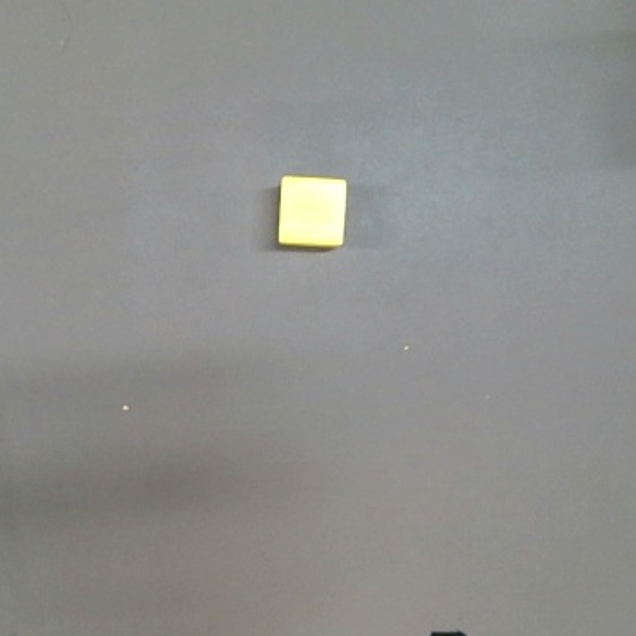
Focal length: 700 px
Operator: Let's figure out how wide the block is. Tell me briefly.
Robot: About 0.056 metres across.
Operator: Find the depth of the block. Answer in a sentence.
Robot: Its depth is about 0.538 metres.
